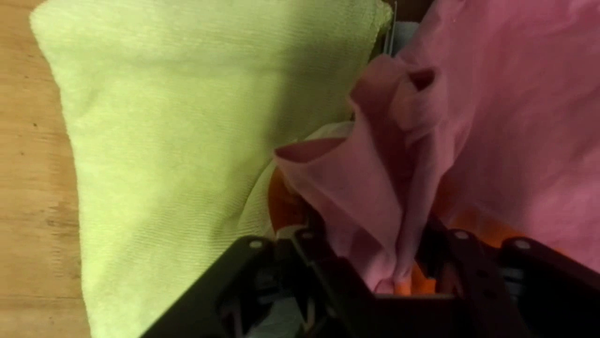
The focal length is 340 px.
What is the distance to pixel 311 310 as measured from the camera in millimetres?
106

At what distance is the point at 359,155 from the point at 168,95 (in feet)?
0.39

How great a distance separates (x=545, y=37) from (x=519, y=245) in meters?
0.13

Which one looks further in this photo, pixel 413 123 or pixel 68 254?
pixel 68 254

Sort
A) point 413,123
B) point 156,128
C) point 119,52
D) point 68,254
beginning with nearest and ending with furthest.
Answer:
point 413,123 → point 119,52 → point 156,128 → point 68,254

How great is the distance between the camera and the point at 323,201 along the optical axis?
142 mm

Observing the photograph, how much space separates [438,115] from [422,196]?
0.114ft

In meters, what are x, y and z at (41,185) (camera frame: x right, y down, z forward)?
(-0.166, 0.009, 0.219)

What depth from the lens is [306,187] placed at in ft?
0.46

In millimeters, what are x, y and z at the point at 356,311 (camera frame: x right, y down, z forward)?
(13, 33, 80)

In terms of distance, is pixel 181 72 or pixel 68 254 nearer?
pixel 181 72

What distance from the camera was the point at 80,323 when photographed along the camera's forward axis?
259mm

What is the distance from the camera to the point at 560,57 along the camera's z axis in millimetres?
189

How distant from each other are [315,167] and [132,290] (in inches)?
6.40

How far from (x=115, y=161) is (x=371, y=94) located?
151mm

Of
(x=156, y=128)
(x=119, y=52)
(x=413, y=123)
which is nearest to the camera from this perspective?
(x=413, y=123)

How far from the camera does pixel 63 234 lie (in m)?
0.23

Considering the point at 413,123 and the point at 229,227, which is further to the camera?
the point at 229,227

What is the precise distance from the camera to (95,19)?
6.41 inches

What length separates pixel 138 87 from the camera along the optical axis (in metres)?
0.19

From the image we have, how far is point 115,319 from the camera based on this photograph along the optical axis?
0.747ft

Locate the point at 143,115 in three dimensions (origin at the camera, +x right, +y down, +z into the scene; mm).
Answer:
(-89, -32, 195)

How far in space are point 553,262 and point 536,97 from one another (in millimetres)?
123
